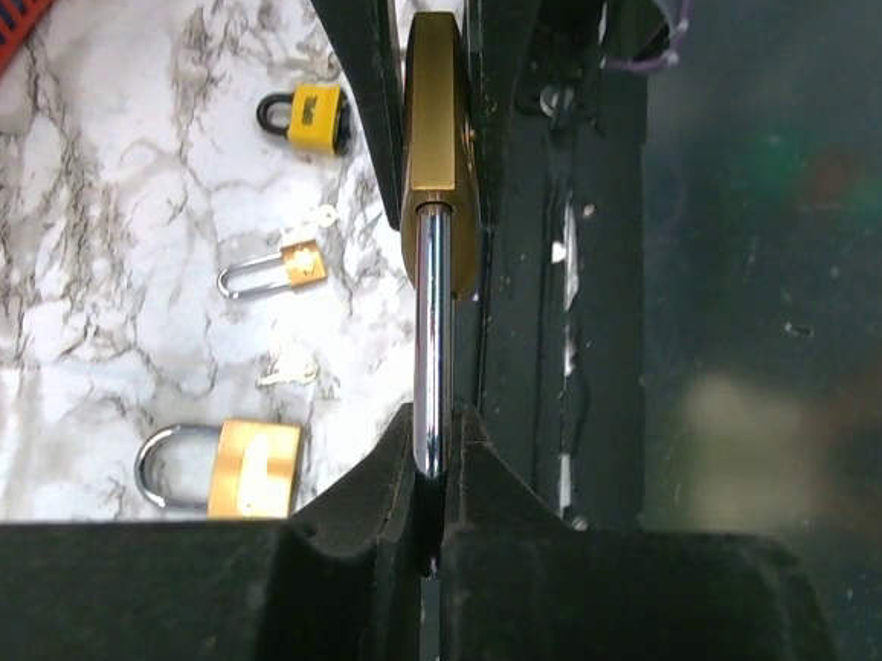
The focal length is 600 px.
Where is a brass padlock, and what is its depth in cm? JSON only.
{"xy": [257, 455], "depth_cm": 38.3}
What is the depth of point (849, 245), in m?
0.509
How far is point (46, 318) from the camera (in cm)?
39.6
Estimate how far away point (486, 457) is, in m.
0.108
